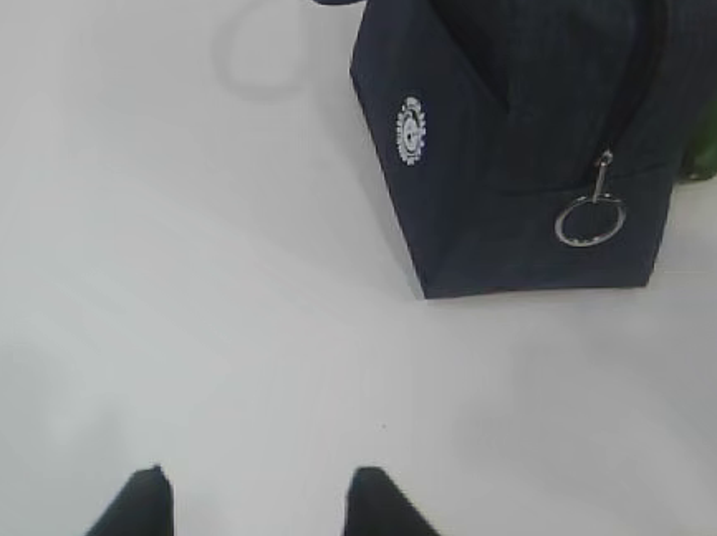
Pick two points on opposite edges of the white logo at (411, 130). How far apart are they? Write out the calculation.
Physical size ≈ 3.5 cm
Endpoints: (411, 98), (411, 164)
Size in pixels = 164 - 98 = 66 px
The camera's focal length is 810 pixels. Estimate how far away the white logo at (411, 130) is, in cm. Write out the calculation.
Depth = focal length · physical size / size in pixels = 810 · 3.5 / 66 = 43.0 cm
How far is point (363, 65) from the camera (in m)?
0.534
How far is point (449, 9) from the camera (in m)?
0.388
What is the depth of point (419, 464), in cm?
39.1
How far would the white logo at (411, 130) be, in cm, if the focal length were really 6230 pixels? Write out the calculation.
Depth = focal length · physical size / size in pixels = 6230 · 3.5 / 66 = 330.4 cm
